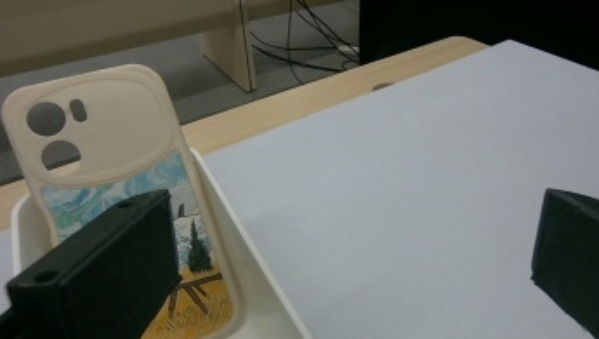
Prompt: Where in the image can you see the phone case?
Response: <115, 117>

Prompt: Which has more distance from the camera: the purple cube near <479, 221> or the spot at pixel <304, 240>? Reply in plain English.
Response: I can't answer that: there isn't a purple cube in the photo.

